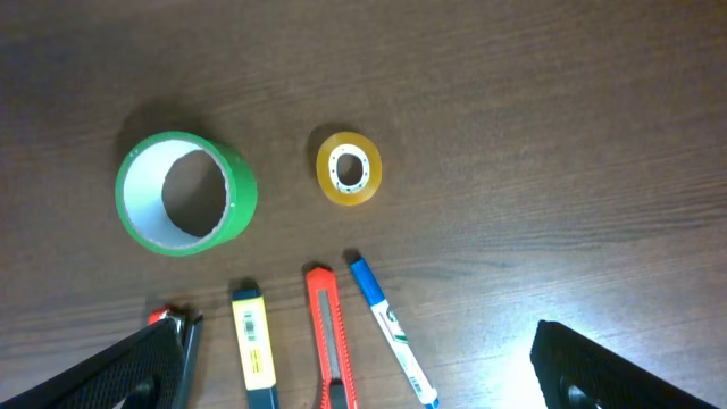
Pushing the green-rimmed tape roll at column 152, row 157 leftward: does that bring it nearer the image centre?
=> no
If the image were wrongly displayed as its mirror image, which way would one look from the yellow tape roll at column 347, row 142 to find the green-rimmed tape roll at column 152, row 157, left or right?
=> right
